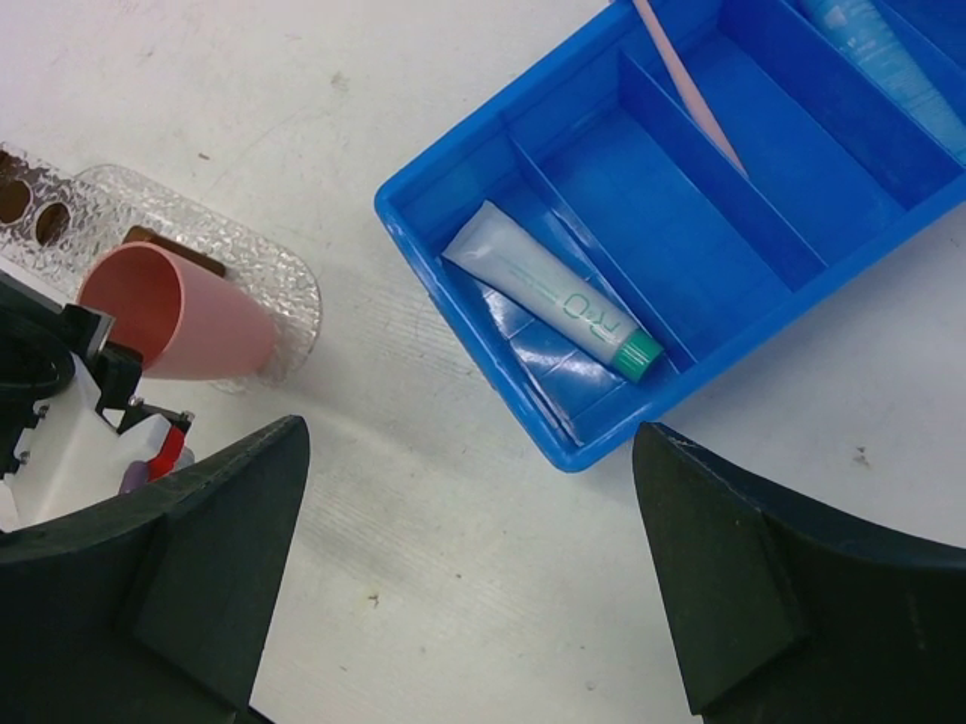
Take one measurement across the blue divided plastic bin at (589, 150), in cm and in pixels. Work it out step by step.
Physical size ≈ 25.9 cm
Edges: (459, 336), (846, 60)
Size in pixels = √((846 - 459)² + (336 - 60)²) = 475 px
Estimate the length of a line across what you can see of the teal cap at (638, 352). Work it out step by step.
Physical size ≈ 2.6 cm
Edges: (622, 373), (650, 338)
Size in pixels = √((650 - 622)² + (373 - 338)²) = 45 px
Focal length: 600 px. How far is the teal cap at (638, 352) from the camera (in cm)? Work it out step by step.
Distance from the camera = focal length · physical size / size in pixels = 600 · 2.6 / 45 = 34.7 cm
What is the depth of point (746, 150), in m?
0.378
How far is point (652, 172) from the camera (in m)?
0.390
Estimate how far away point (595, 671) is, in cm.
35.4
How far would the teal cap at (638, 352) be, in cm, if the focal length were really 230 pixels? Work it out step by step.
Distance from the camera = focal length · physical size / size in pixels = 230 · 2.6 / 45 = 13.3 cm
